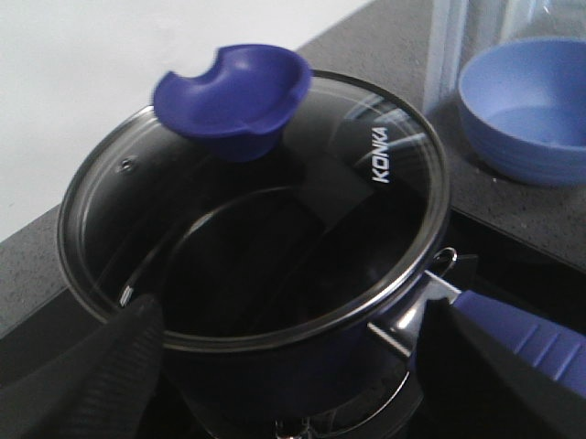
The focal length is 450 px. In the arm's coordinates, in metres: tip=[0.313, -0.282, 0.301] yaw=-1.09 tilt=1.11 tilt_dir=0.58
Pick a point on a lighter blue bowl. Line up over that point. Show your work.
Lighter blue bowl: pixel (522, 87)
Spot straight below the gripper: (305, 372)
Error right in the image ≈ 0.181 m
Error up in the image ≈ 0.298 m
Image right, in the arm's axes = (cos(yaw), sin(yaw)) = (cos(-1.09), sin(-1.09)) = (0.462, -0.887)
Image up, in the arm's axes = (-sin(yaw), cos(yaw)) = (0.887, 0.462)
Move = error right × image right + error up × image up = 0.181 × (0.462, -0.887) + 0.298 × (0.887, 0.462) = (0.348, -0.023) m
New position = tip + move = (0.313, -0.282) + (0.348, -0.023) = (0.661, -0.305) m
Distance to move = √(0.348² + (-0.023)²) = 0.349 m
Lined up to begin with (within 0.02 m)? 0.349 ≥ 0.02, so no
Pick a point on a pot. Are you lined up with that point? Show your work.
Pot: pixel (284, 251)
Spot straight below the gripper: (305, 372)
Error right in the image ≈ -0.007 m
Error up in the image ≈ 0.045 m
Image right, in the arm's axes = (cos(yaw), sin(yaw)) = (cos(-1.09), sin(-1.09)) = (0.462, -0.887)
Image up, in the arm's axes = (-sin(yaw), cos(yaw)) = (0.887, 0.462)
Move = error right × image right + error up × image up = -0.007 × (0.462, -0.887) + 0.045 × (0.887, 0.462) = (0.037, 0.027) m
New position = tip + move = (0.313, -0.282) + (0.037, 0.027) = (0.350, -0.255) m
Distance to move = √(0.037² + 0.027²) = 0.046 m
Lined up (within 0.02 m)? 0.046 ≥ 0.02, so no
